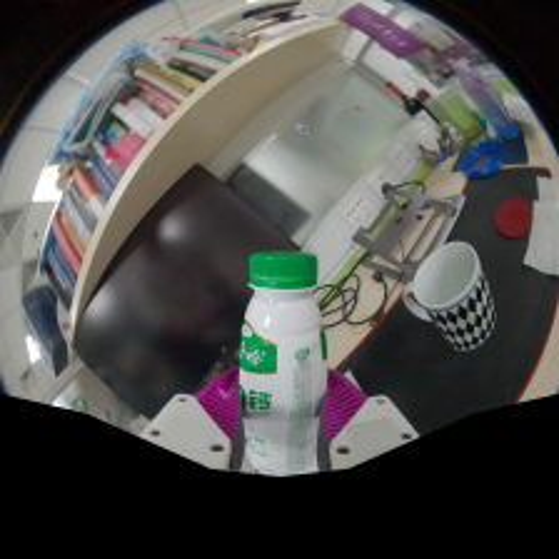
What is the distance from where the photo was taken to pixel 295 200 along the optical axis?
21.22 inches

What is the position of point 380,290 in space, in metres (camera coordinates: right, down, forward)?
(0.201, 0.025, 0.407)

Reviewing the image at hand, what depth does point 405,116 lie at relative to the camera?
0.472m

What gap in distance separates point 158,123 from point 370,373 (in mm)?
574

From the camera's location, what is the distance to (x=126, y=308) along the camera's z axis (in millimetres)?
384

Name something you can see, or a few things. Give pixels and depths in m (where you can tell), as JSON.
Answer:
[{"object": "white plastic bottle", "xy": [278, 363], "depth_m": 0.099}, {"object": "bookshelf", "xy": [113, 150]}, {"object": "cup", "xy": [455, 295]}]

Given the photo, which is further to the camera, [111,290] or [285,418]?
[111,290]

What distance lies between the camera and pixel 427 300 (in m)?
0.179

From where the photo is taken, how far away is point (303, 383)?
0.101 m

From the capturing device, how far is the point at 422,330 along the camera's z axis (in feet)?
0.814

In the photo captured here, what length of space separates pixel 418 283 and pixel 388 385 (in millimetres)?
147

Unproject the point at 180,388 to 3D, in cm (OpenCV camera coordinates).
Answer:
(-22.6, 24.8, 40.9)

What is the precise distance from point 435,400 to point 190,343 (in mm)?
446

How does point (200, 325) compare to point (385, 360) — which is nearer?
point (385, 360)

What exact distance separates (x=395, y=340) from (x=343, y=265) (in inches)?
11.81

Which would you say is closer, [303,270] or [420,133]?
[303,270]

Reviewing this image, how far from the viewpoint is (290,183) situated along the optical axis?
1.732ft

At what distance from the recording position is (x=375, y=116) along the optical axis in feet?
1.569
